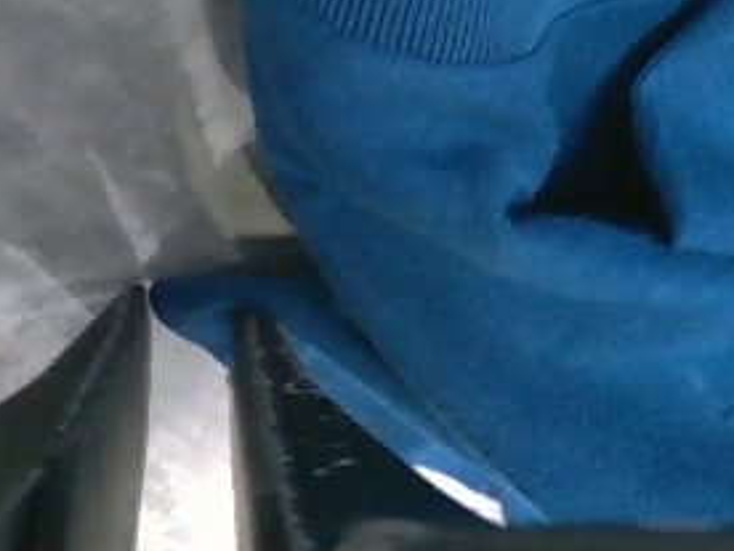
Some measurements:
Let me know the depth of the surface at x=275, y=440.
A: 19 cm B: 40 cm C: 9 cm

C

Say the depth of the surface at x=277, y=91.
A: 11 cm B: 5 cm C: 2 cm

A

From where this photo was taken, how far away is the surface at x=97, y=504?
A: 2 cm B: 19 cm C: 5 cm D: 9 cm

D

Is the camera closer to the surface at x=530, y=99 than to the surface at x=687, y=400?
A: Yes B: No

A

